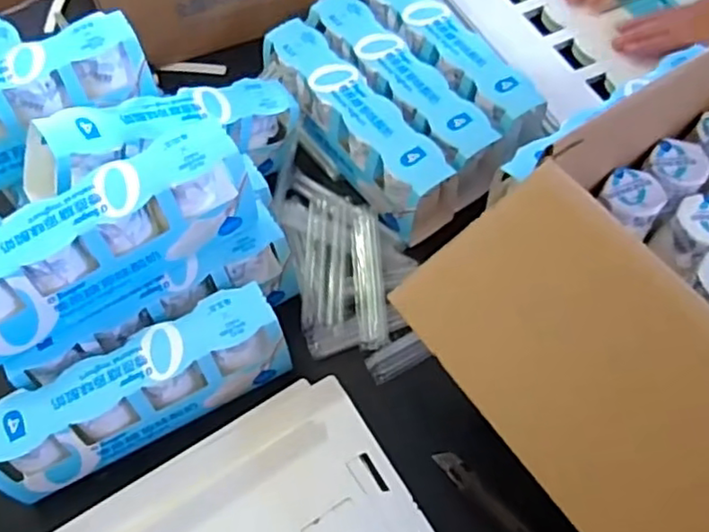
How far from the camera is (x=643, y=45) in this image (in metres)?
0.782

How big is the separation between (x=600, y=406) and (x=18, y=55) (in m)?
0.561

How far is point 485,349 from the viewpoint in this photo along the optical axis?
0.479 meters

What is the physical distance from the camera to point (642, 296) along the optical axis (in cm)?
44.1

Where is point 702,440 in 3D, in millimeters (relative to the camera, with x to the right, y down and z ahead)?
(212, 107, 416)

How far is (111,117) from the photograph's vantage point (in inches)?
22.53

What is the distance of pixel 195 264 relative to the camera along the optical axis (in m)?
0.581

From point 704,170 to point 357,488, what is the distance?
16.85 inches

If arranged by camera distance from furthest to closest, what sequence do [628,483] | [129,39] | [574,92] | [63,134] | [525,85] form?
[574,92], [525,85], [129,39], [63,134], [628,483]

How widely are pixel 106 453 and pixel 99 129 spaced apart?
0.284 metres

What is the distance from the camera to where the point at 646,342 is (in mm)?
438

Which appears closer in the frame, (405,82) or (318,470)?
(318,470)

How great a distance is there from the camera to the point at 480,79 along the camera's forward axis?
696mm

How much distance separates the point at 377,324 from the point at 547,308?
0.216m

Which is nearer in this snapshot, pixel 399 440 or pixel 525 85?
pixel 399 440

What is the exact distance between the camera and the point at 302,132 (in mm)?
749

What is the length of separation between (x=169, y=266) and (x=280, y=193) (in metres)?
0.193

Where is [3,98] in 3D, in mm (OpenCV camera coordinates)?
(-312, -149, 564)

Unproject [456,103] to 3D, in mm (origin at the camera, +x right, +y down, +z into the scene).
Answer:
(100, -162, 678)

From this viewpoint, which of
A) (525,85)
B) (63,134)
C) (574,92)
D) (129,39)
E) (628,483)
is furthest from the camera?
(574,92)

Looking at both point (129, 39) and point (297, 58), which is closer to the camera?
point (129, 39)

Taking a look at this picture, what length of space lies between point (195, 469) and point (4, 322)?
205 millimetres

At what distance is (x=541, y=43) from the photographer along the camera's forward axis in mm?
833
